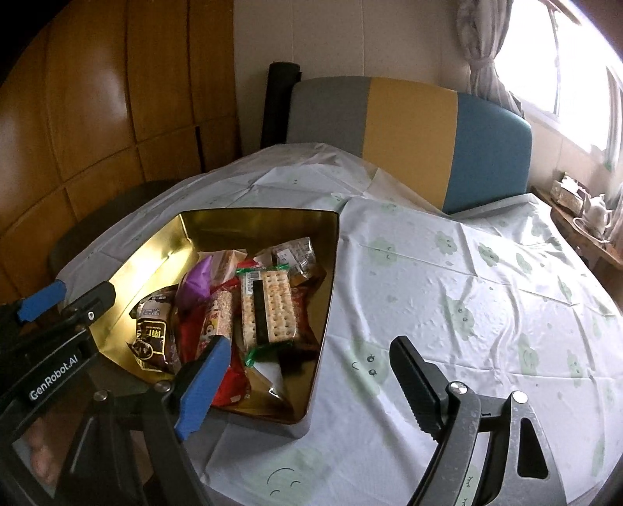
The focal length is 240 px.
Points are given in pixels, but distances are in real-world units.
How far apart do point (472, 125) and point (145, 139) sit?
1398mm

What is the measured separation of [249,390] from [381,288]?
0.20m

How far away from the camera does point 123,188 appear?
765 millimetres

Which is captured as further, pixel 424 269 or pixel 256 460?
pixel 424 269

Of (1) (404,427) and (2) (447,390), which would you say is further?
(1) (404,427)

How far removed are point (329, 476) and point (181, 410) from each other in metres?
0.14

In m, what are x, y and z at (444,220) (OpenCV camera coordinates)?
(0.282, -0.110, 0.434)

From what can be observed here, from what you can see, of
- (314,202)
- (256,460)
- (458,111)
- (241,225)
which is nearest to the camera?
(256,460)

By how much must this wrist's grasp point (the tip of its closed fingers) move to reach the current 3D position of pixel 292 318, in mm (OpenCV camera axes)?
(-15, 4, 77)

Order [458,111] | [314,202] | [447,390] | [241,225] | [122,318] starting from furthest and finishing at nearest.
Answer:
[458,111] → [314,202] → [241,225] → [122,318] → [447,390]

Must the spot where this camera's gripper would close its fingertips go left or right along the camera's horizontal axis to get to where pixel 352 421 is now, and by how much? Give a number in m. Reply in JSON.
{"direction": "right", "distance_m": 0.036}

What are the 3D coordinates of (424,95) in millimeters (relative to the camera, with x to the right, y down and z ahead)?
(461, -708, 681)

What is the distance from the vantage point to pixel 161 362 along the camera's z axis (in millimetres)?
186

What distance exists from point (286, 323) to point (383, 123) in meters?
0.94

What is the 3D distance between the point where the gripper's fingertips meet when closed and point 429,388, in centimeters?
7.2

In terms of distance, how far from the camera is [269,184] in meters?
0.55

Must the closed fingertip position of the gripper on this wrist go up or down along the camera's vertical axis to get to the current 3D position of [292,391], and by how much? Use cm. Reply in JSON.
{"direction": "down", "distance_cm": 6.7}

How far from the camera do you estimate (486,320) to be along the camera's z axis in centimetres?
24.5

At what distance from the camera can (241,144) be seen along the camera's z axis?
1.42 meters

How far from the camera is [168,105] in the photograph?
2.622ft

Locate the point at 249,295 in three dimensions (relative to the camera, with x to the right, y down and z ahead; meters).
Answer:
(-0.057, 0.021, 0.222)

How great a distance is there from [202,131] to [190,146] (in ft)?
0.42

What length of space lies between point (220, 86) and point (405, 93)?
1056 millimetres

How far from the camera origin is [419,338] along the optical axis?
0.23m

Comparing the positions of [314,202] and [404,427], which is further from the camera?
[314,202]

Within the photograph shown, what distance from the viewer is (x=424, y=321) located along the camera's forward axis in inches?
9.89

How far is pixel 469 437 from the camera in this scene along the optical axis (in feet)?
0.14
